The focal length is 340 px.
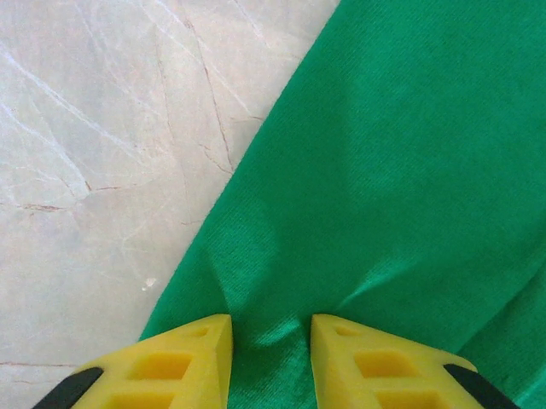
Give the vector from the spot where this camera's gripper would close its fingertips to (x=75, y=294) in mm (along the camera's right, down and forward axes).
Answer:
(-56, -10, 2)

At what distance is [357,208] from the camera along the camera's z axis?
83mm

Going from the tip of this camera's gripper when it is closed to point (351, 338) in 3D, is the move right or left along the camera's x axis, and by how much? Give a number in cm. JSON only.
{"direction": "right", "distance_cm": 1.8}

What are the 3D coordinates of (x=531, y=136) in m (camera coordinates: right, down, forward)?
(0.064, -0.017, 0.080)

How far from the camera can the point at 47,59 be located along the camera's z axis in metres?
0.08

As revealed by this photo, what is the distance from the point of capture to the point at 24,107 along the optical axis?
0.09m

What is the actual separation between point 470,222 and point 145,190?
0.08 meters

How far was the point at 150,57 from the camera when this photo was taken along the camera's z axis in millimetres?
83

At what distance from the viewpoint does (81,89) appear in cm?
8.5

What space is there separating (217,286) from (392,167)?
2.08 inches

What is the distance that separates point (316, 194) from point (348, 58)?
0.109ft

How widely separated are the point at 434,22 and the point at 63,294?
0.12 m

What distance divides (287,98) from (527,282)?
0.08 meters

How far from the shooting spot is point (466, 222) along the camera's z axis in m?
0.08

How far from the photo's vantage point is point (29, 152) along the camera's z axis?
89 mm

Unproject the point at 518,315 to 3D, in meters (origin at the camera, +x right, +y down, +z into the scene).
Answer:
(0.066, 0.029, 0.087)

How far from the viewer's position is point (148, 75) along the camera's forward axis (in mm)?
84

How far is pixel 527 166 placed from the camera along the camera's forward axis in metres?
0.08

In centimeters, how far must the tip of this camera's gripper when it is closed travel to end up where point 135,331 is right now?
3.9

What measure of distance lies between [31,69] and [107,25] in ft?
0.08

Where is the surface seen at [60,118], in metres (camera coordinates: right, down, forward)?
(-0.054, -0.023, 0.087)
